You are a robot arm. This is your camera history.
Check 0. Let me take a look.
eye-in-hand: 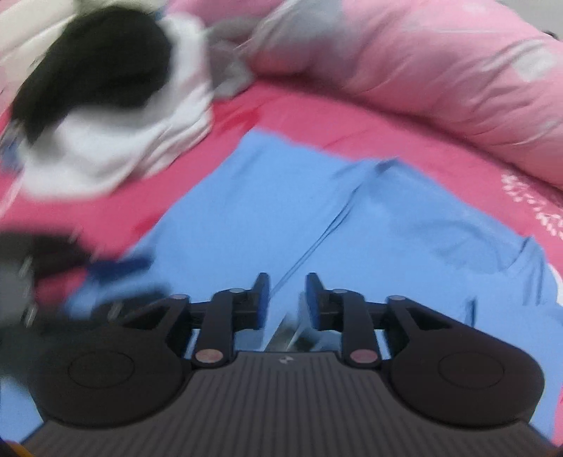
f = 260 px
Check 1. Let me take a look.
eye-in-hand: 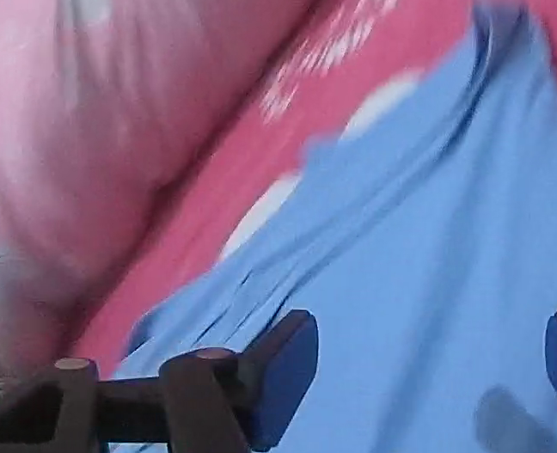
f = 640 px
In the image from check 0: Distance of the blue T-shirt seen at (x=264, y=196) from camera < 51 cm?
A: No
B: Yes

B

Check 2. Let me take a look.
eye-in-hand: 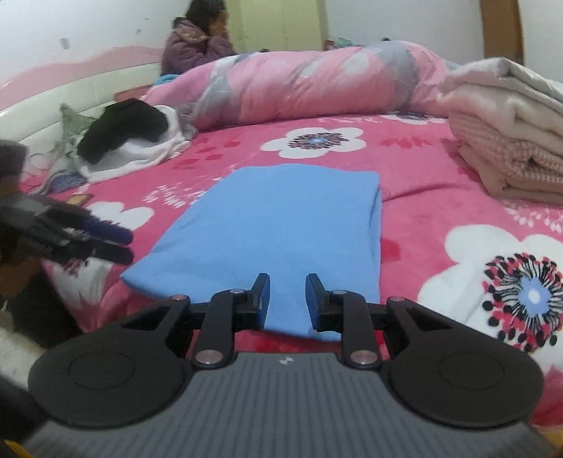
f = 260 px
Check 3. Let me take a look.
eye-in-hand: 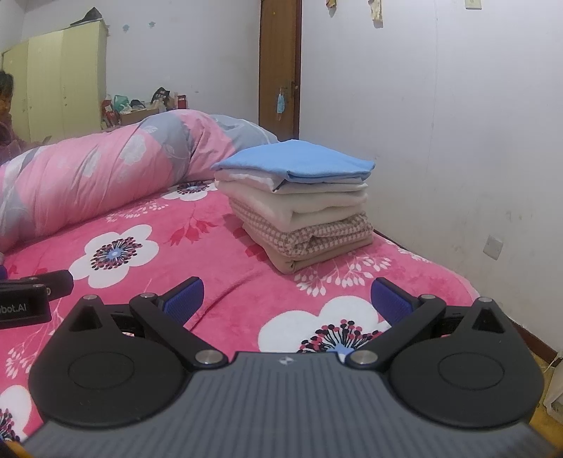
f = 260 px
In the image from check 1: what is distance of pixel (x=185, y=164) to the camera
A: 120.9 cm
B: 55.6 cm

B

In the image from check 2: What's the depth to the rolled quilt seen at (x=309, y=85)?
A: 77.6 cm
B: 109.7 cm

A

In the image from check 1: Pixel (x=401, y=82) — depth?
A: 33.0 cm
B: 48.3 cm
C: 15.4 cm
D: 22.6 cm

A

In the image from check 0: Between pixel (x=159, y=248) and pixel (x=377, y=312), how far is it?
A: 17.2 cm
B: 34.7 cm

A

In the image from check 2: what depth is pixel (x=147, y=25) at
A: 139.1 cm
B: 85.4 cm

A

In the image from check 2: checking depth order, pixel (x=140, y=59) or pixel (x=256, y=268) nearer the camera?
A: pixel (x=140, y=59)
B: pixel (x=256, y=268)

B

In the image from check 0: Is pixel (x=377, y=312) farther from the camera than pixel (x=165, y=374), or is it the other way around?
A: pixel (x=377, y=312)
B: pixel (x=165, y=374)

A

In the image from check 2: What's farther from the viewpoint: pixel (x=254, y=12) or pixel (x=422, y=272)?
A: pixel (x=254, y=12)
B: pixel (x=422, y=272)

A

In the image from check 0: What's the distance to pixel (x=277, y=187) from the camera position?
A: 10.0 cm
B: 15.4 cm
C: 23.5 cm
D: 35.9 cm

C

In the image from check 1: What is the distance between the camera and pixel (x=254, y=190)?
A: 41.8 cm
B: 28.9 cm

A

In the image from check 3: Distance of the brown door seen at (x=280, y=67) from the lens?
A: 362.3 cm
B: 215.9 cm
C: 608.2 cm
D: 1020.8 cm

B

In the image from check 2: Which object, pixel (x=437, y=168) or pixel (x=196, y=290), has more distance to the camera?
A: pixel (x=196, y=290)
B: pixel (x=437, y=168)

B

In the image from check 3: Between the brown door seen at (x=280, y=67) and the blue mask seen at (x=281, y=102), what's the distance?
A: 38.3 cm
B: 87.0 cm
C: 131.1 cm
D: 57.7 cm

A

